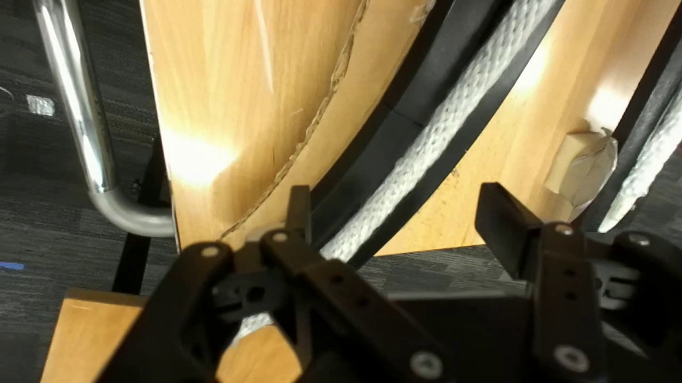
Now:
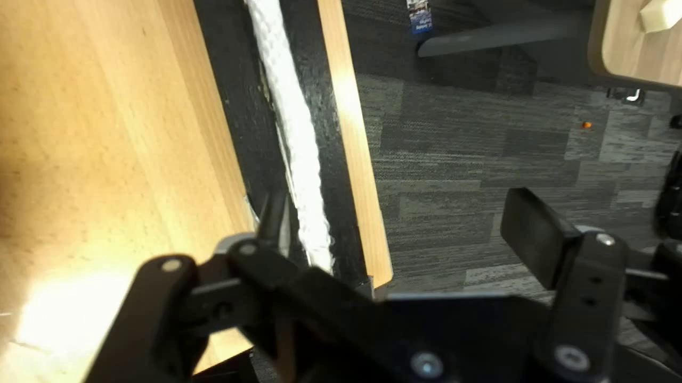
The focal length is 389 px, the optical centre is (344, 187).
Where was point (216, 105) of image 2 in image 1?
[597, 59]
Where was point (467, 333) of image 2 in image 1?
on the gripper
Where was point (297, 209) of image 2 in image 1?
[639, 162]
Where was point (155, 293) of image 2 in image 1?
on the gripper
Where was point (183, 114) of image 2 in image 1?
[575, 58]
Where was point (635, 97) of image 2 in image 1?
out of view
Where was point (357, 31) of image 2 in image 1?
out of view
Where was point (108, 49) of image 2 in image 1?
out of view
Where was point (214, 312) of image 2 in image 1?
on the gripper
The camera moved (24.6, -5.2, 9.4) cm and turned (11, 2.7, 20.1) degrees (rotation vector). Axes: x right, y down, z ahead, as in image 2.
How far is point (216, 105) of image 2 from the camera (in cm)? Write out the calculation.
In image 1: (597, 59)
Lens distortion: small
With the camera's turn undone = (597, 59) rotated by (-11, -2.7, -20.1) degrees = (516, 70)
Shift in x = 516 - 216 = 300 px
Pixels from centre = 516 - 344 = 172 px
Depth = (focal length · move right - pixels from centre · move ahead) / shift = (389 · 24.6 - 172 · 9.4) / 300 = (9569.4 - 1616.8) / 300 = 7952.6 / 300 = 26.5 cm
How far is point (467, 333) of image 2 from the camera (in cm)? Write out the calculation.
In image 1: it moves with the camera, so can't triangulate
Estimated depth ≈ 8.5 cm
